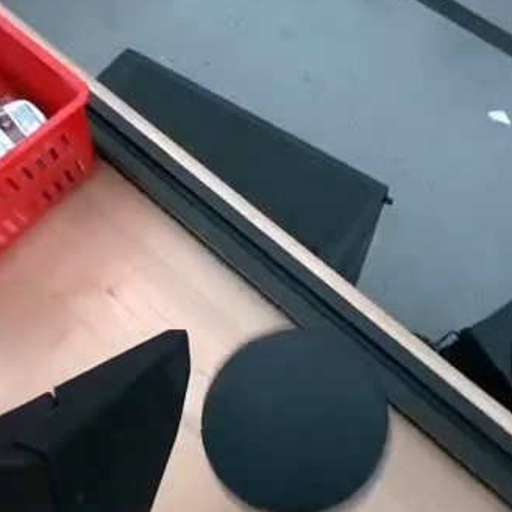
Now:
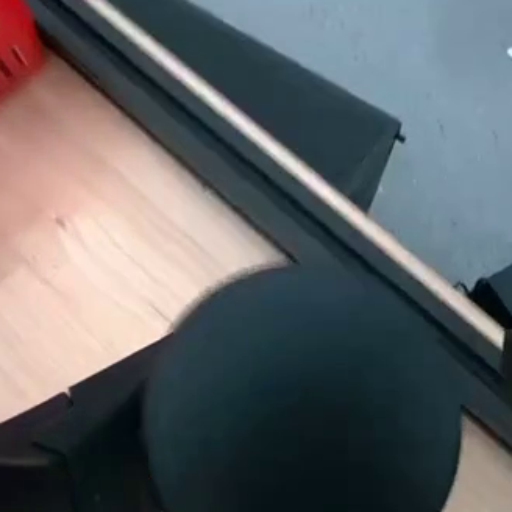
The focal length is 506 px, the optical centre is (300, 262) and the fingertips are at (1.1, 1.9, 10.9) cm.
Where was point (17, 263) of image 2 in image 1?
[77, 323]
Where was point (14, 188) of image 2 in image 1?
[73, 264]
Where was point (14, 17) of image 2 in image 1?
[81, 140]
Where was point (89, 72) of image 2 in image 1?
[128, 172]
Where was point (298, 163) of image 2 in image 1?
[294, 246]
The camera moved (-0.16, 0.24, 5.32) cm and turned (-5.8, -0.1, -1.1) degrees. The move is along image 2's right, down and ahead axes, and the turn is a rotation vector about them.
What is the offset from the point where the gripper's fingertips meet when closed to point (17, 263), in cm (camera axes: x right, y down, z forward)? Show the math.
In image 1: (77, 323)
Lens distortion: small
With the camera's turn undone = (77, 323) rotated by (5.8, 0.1, 1.1) degrees = (79, 267)
Shift in x = 79 - 17 = 62 px
Pixels from centre = 79 - 300 = -221 px
Depth = (focal length * move right - pixels from centre * move ahead) / shift = (506 * (-0.16) - (-221) * 5.32) / 62 = (-80.96 - (-1175.72)) / 62 = 1094.76 / 62 = 17.7 cm
Right of the camera = (x - centre x) * depth / focal length = (17 - 300) * 17.7 / 506 = -9.9 cm
Down from the camera = (y - centre y) * depth / focal length = (263 - 262) * 17.7 / 506 = 0.0 cm
Offset = (right, down, depth) - fingertips = (-9.9, 0.0, 17.7) - (1.1, 1.9, 10.9) = (-11.0, -1.9, 6.8) cm
Would the fingertips close on that exact spot? no
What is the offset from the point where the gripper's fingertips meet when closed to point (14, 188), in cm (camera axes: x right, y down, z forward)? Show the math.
In image 1: (73, 264)
Lens distortion: small
With the camera's turn undone = (73, 264) rotated by (5.8, 0.1, 1.1) degrees = (73, 208)
Shift in x = 73 - 14 = 59 px
Pixels from centre = 73 - 300 = -227 px
Depth = (focal length * move right - pixels from centre * move ahead) / shift = (506 * (-0.16) - (-227) * 5.32) / 59 = (-80.96 - (-1207.64)) / 59 = 1126.68 / 59 = 19.1 cm
Right of the camera: about -10.9 cm
Down from the camera: about -2.9 cm
Offset = (right, down, depth) - fingertips = (-10.9, -2.9, 19.1) - (1.1, 1.9, 10.9) = (-12.0, -4.8, 8.2) cm
Would the fingertips close on that exact spot? no
